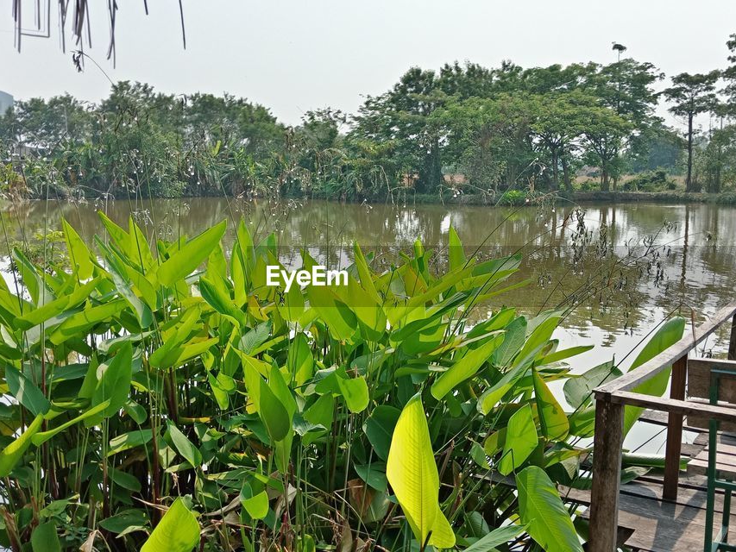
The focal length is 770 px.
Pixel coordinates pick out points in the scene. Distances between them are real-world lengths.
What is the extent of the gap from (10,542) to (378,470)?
0.66m

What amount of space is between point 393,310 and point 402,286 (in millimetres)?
390

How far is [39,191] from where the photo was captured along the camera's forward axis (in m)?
2.31

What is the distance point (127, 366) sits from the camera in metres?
1.34

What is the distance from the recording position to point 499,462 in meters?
1.45

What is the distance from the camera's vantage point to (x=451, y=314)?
175 centimetres

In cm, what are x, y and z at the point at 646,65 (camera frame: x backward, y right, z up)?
(-3349, 1244, 938)

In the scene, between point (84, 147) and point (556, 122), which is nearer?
point (84, 147)

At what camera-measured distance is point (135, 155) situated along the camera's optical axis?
7.43ft

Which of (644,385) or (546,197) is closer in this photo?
(644,385)

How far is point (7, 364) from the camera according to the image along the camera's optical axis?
4.76ft

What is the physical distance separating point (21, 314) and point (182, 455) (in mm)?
401

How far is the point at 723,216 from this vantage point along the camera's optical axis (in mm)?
20876

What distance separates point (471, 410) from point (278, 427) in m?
0.51

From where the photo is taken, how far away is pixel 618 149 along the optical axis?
101 feet

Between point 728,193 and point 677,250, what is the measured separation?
16123mm

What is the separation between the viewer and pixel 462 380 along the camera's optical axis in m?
1.52

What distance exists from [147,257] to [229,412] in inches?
19.4

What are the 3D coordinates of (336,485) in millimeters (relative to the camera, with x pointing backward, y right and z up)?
(-1569, -63, -427)

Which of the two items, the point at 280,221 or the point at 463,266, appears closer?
the point at 463,266

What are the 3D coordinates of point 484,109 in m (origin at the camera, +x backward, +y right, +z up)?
(-28.01, 4.30, 6.13)

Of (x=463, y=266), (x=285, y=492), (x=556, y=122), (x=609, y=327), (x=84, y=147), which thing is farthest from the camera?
(x=556, y=122)

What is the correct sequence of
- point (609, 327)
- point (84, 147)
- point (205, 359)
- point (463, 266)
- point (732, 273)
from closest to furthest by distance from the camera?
point (205, 359)
point (463, 266)
point (84, 147)
point (609, 327)
point (732, 273)
